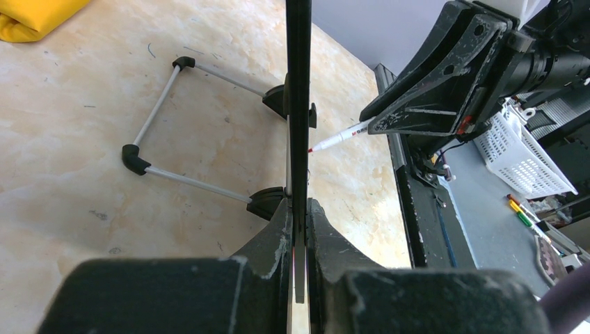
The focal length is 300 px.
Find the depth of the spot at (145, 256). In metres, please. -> About 0.192 metres.
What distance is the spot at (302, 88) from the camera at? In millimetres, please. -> About 83 millimetres.
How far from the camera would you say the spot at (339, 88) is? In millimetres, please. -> About 538 millimetres.
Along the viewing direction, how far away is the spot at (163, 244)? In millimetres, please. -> About 202 millimetres.
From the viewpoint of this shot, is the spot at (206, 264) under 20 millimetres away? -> No.
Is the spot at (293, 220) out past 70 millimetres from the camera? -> Yes.
